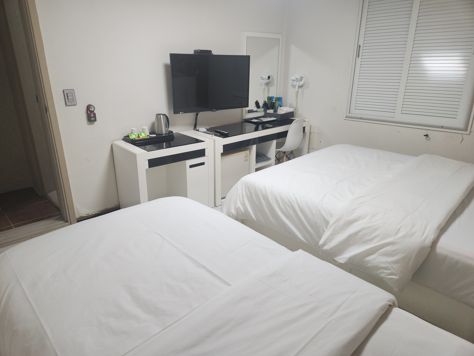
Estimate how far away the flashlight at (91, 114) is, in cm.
270.9
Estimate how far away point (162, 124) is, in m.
3.03
